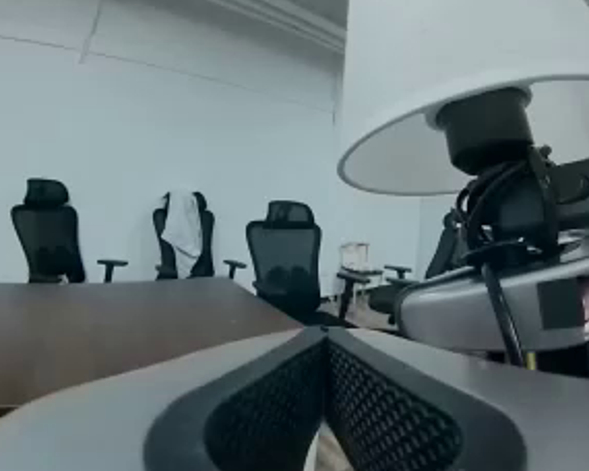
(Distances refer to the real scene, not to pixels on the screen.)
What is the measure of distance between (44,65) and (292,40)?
2.311 metres

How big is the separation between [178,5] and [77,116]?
4.270 ft

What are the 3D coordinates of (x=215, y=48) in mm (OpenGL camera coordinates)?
(-737, 1644, -2439)

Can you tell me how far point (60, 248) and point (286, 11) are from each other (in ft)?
8.320

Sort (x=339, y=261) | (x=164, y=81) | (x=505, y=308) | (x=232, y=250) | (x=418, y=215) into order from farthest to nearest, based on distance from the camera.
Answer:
(x=418, y=215) > (x=339, y=261) > (x=232, y=250) > (x=164, y=81) > (x=505, y=308)

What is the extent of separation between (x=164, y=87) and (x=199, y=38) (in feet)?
1.892

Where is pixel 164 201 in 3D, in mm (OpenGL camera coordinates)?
(-1033, 247, -2393)

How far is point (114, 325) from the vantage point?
88.5 cm

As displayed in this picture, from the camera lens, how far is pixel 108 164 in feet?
7.029

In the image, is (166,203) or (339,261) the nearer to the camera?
(166,203)

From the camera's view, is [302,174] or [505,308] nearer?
[505,308]

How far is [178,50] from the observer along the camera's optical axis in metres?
2.276

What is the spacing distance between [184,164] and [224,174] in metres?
0.350

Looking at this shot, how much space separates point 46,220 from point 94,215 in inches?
13.74

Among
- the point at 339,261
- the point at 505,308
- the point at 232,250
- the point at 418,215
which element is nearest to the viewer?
the point at 505,308

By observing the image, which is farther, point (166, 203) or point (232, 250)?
point (232, 250)

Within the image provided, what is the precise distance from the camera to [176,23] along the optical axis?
2.218 metres

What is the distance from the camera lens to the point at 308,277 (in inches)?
78.41

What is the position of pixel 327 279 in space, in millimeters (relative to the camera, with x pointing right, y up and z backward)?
(348, -480, -3352)

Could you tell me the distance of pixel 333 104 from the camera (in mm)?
3238

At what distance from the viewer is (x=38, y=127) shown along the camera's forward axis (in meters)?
1.826

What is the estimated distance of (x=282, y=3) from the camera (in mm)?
2080

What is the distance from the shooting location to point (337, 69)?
10.578 feet
